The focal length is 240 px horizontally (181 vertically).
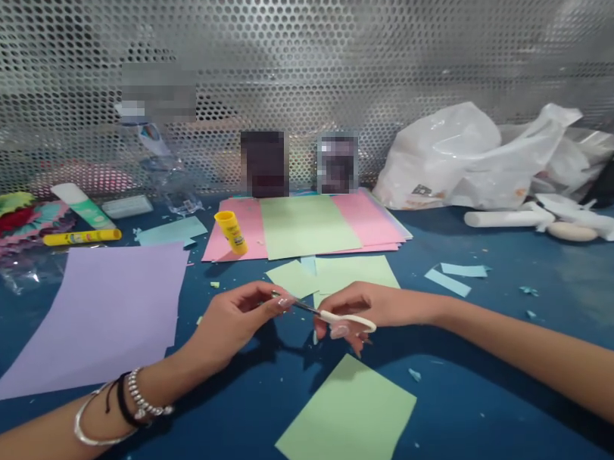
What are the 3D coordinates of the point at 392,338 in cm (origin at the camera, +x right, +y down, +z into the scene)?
(8.8, 14.8, 24.4)

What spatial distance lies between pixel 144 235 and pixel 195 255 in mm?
124

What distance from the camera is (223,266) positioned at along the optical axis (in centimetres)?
34.5

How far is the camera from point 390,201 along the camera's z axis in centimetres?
47.3

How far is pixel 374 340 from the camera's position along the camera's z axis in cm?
24.3

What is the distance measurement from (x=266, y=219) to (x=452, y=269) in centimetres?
31.9

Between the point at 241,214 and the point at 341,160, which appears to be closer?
the point at 241,214

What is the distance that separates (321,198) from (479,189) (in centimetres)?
28.2

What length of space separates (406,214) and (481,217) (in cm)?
11.8

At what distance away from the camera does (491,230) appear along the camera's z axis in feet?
1.393

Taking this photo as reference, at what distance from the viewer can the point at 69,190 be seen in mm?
354

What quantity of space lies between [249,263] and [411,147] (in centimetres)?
37.9

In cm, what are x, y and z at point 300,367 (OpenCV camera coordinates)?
(-0.7, 18.0, 23.1)

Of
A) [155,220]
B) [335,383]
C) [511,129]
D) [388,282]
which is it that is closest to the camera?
[335,383]

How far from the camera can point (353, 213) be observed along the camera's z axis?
465mm

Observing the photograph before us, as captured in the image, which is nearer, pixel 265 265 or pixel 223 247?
pixel 265 265

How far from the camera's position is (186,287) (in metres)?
0.311

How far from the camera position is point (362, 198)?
50.9cm

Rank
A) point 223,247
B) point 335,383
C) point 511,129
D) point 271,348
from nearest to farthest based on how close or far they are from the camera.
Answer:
point 335,383
point 271,348
point 223,247
point 511,129

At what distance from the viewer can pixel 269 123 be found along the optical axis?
0.910 meters

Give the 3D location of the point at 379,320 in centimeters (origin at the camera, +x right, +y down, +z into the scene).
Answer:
(6.5, 10.7, 21.3)

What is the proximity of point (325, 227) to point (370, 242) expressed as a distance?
0.283 ft

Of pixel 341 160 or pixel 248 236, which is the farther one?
pixel 341 160
